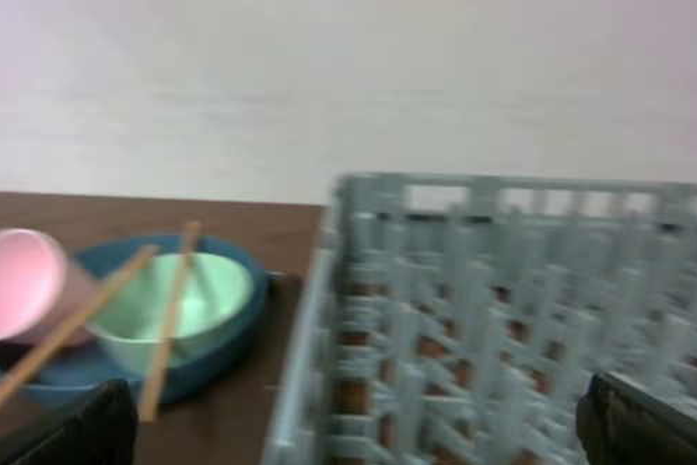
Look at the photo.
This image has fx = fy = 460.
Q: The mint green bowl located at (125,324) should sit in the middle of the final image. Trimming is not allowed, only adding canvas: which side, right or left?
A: left
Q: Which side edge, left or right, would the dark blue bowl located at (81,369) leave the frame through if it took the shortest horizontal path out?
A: left
